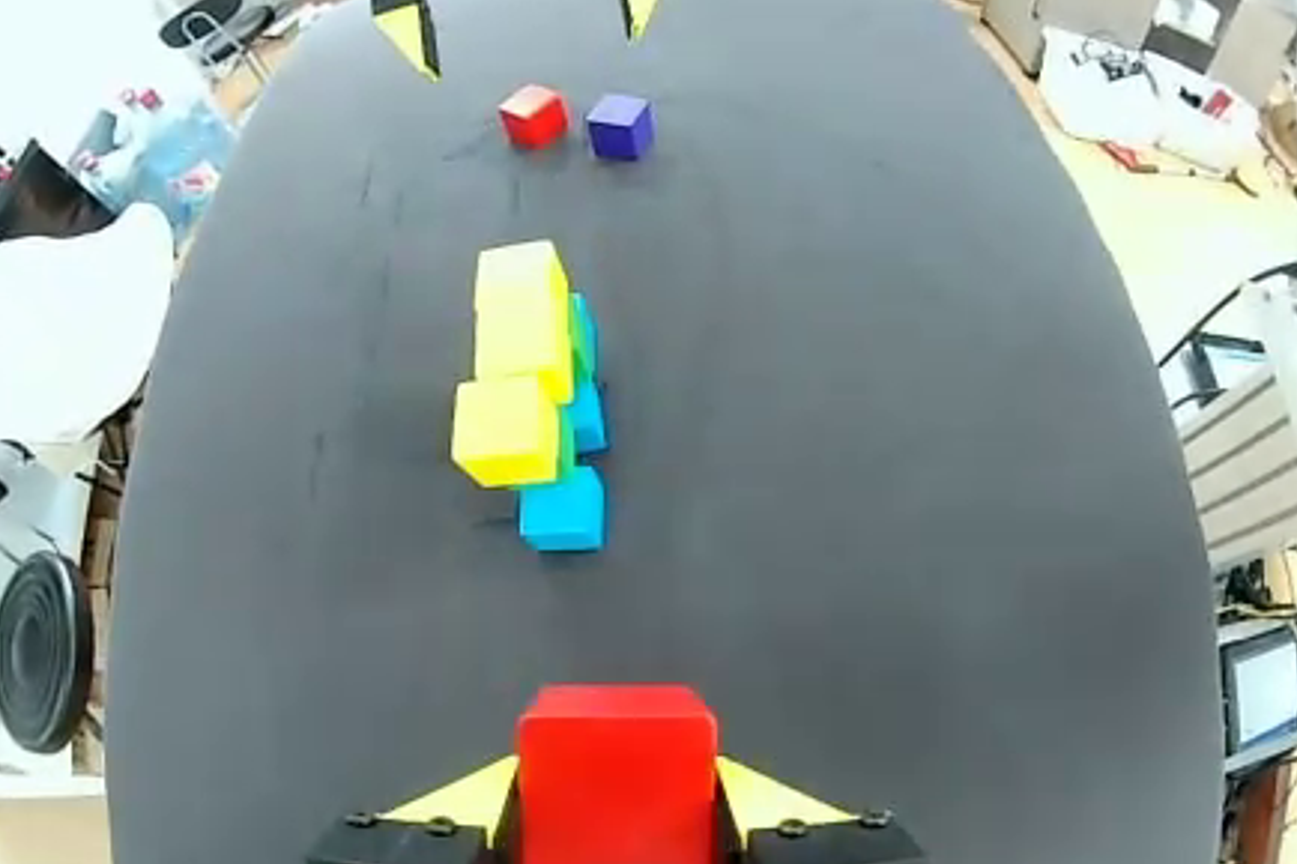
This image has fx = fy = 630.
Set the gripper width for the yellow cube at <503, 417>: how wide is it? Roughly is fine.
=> Best guess: 4 centimeters.
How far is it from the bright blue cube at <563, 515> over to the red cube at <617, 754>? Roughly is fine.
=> approx 18 centimeters
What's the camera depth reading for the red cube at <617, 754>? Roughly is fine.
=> Approximately 9 centimeters.
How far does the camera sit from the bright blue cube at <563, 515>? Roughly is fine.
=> The camera is 26 centimeters from the bright blue cube at <563, 515>.
